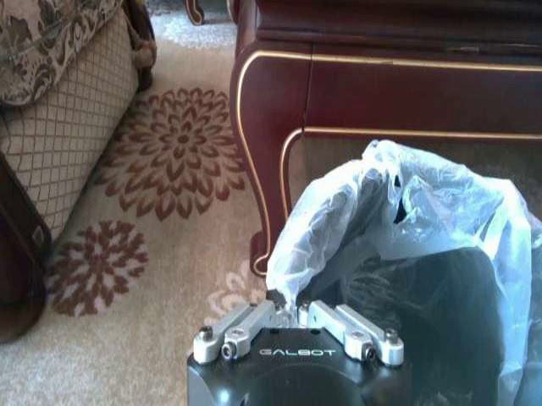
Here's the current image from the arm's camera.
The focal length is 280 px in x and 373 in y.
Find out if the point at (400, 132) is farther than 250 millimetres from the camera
yes
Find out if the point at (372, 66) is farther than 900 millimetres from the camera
no
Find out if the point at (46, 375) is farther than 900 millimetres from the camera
no
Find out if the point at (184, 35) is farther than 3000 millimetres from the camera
no
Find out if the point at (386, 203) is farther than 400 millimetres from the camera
no
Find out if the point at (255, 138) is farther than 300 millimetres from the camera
yes
